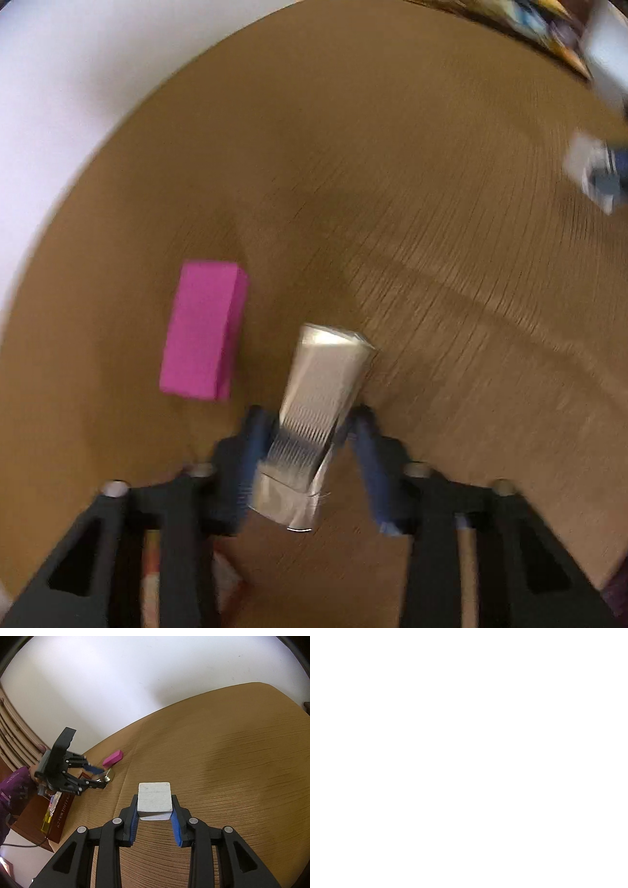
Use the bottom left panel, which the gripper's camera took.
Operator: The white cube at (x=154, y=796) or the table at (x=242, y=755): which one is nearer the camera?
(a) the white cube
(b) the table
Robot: (a)
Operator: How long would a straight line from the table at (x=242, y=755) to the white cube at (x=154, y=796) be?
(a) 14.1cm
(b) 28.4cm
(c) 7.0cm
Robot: (a)
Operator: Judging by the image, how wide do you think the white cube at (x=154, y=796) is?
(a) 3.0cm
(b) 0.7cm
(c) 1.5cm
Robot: (a)
